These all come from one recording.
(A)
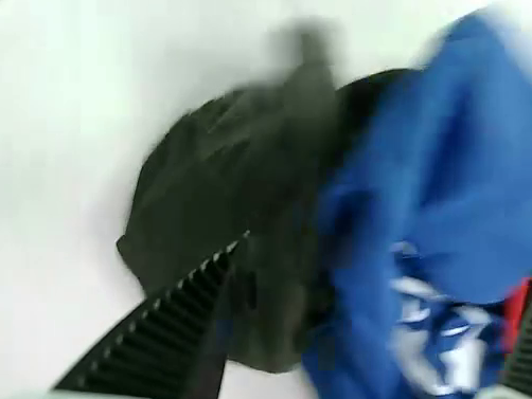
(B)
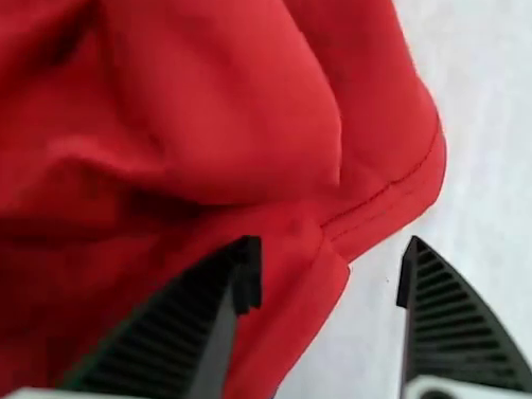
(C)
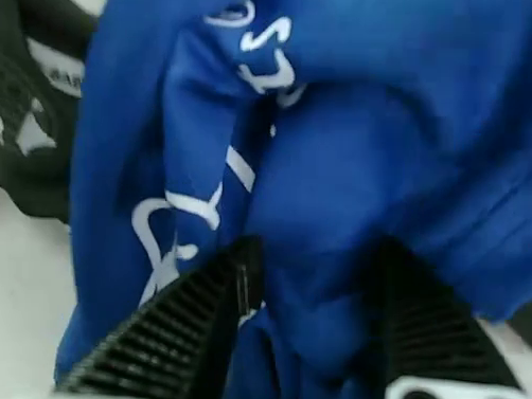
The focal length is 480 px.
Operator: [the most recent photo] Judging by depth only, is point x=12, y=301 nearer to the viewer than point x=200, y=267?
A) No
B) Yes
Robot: A) No
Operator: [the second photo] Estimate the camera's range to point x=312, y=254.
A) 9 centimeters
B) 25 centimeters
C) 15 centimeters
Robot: C) 15 centimeters
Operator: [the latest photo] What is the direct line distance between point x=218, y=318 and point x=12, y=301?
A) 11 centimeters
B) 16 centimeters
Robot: B) 16 centimeters
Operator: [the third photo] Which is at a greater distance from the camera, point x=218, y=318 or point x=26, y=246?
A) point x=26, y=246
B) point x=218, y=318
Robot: A) point x=26, y=246
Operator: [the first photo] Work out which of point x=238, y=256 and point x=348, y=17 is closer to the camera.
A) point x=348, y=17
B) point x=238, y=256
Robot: B) point x=238, y=256
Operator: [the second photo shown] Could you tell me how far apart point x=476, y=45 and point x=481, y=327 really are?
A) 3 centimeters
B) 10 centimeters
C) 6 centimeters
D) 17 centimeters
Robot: B) 10 centimeters
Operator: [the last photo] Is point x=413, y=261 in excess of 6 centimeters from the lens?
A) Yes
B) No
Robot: A) Yes
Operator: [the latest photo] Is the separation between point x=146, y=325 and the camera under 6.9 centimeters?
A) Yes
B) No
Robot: B) No
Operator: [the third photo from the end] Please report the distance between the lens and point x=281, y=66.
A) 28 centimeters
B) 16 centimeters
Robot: A) 28 centimeters
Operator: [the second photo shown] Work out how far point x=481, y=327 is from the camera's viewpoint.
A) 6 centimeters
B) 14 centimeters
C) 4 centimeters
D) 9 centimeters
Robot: D) 9 centimeters
